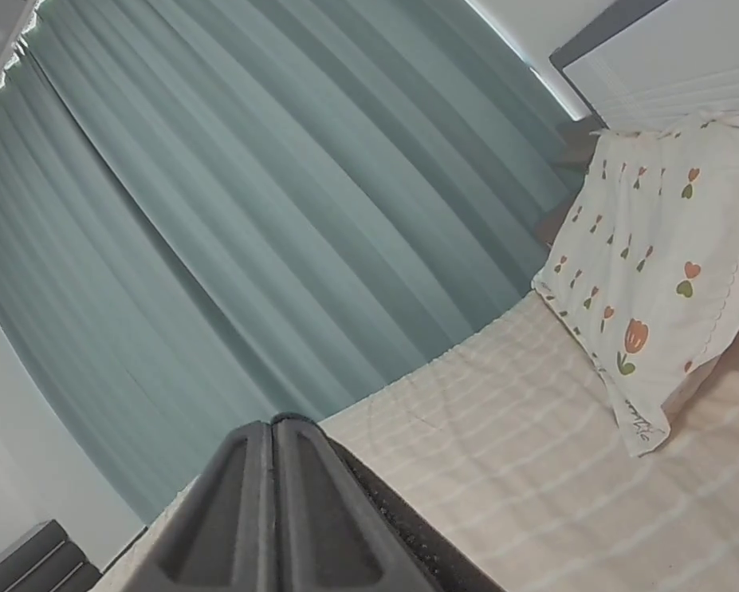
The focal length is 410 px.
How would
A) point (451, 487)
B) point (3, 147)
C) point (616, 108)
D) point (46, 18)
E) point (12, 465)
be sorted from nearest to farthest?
point (451, 487), point (616, 108), point (46, 18), point (3, 147), point (12, 465)

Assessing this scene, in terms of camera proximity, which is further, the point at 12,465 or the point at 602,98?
the point at 12,465

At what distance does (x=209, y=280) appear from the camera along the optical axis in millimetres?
1741

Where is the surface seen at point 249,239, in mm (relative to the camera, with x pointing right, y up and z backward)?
(-486, 224, -1640)

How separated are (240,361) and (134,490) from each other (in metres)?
1.522

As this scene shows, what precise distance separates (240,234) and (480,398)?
45.24 inches

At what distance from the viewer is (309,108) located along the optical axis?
141.8cm

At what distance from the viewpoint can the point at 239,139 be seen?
150.1 cm

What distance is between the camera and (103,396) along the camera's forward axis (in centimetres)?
216.4

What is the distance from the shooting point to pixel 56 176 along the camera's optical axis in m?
1.717

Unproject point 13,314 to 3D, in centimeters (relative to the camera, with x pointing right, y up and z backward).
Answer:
(-235.3, -23.9, -215.6)

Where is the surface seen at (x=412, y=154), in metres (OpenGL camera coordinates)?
(0.166, 0.490, -1.432)

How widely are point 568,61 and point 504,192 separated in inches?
24.01

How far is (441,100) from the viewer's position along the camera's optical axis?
4.448ft

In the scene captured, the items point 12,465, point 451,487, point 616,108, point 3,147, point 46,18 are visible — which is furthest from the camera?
point 12,465

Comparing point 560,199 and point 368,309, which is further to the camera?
point 368,309

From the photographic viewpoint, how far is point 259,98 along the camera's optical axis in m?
1.431

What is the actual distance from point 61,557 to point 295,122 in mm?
2902

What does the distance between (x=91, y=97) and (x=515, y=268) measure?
80.06 inches

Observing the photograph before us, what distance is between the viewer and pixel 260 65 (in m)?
1.383

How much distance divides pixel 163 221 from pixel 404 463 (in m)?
1.437

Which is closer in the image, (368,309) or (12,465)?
(368,309)

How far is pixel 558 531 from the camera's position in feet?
1.676
